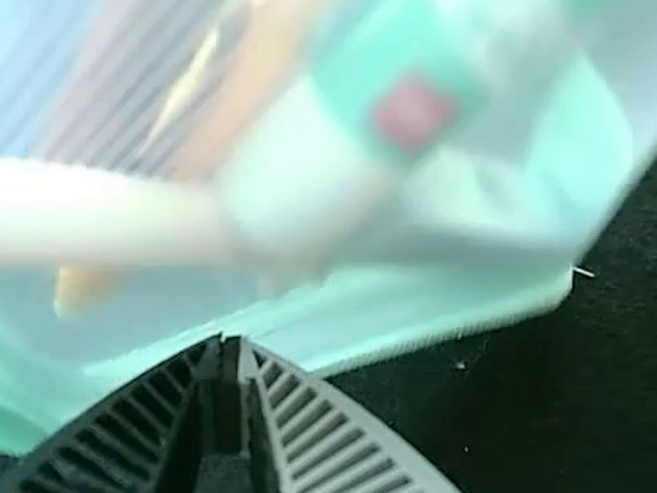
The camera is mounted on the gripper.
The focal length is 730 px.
How far off is the point at [639, 285] from whoever took this picture? Tell me briefly. It's about 7.7 in away.
Guess how far the point at [391, 392] is from the lens. Tell me briefly. 8.0 in or so.
Estimate the camera's range to the point at [287, 446]. Tell me briefly. 4.1 in from the camera.
